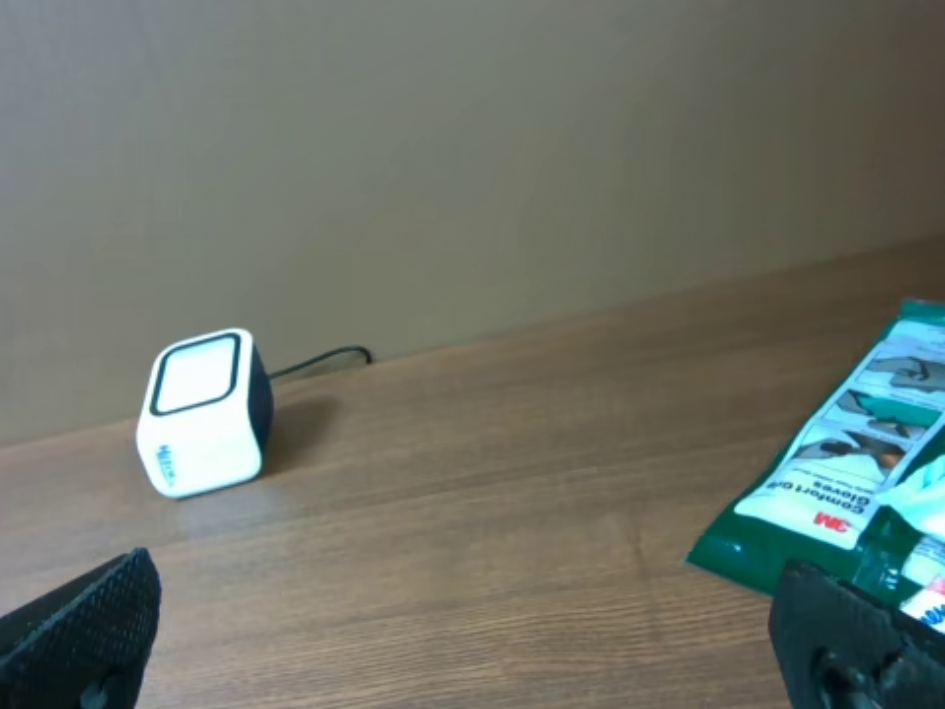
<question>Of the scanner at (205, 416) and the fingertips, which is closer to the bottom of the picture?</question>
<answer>the fingertips</answer>
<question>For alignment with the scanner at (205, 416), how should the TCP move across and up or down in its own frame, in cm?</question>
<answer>19.5 left and 17.0 down</answer>
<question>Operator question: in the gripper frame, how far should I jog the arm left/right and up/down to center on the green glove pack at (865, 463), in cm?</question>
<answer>20.9 right and 12.1 down</answer>
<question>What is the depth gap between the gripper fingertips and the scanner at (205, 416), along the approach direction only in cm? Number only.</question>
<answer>33.9</answer>
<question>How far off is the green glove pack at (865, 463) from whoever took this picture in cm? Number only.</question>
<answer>33.3</answer>
